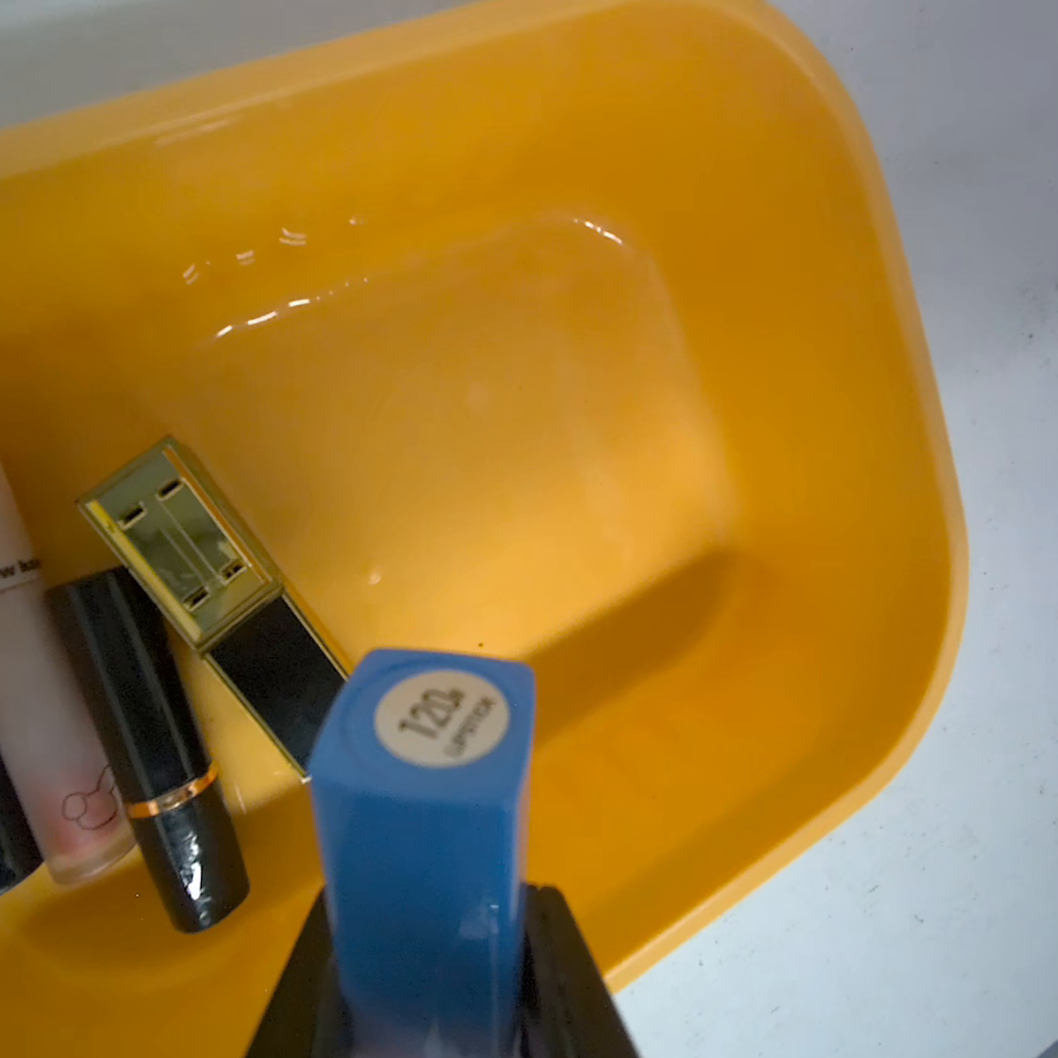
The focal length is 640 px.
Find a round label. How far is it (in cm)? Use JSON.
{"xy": [437, 728], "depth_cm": 6.0}
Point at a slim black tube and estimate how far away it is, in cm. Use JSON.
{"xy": [149, 733], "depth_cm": 13.9}
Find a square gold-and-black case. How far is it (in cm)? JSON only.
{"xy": [215, 577], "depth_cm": 13.7}
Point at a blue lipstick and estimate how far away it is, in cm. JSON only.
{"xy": [418, 785], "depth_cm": 5.6}
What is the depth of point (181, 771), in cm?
14.1
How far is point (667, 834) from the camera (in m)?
0.148
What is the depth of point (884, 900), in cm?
23.6
